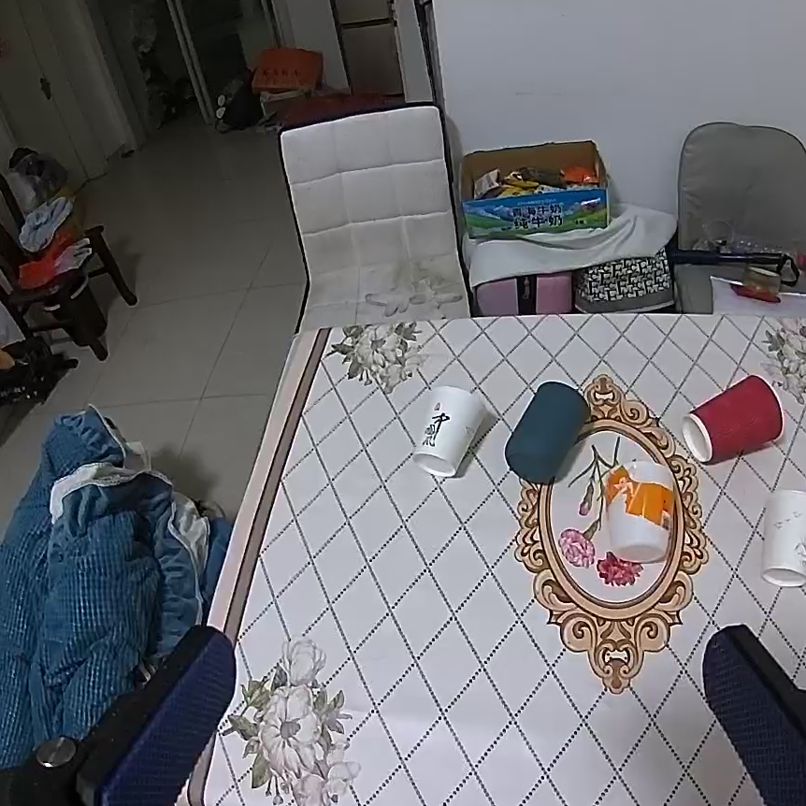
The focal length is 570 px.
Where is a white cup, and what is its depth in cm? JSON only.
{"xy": [453, 419], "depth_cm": 66.6}
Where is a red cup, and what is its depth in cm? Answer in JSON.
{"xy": [744, 419], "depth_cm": 62.3}
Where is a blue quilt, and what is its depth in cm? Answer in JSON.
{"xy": [53, 621], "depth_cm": 84.9}
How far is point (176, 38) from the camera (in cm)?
330.9
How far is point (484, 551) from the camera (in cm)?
63.1
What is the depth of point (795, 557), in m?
0.525
